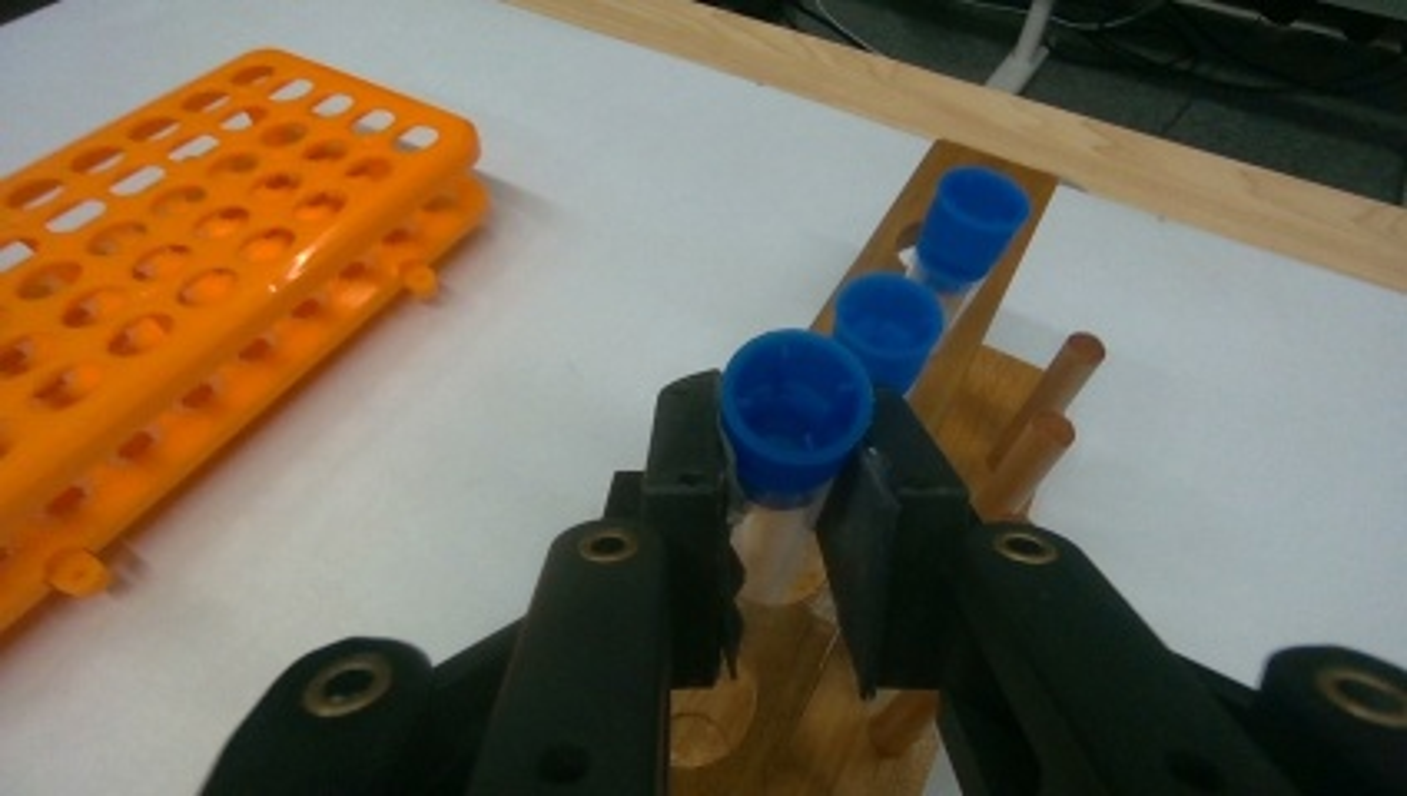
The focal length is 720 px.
Prompt: I need to know which is nearer the camera, the blue cap located at (798, 396) or the orange rack.
Response: It looks like the blue cap is nearer.

Prompt: What's the blue cap located at (798, 396)'s width?
Response: Best guess: 1.9 centimetres.

Prompt: how far the blue cap located at (798, 396) from the orange rack located at (220, 227)
Response: 24.0 centimetres or so.

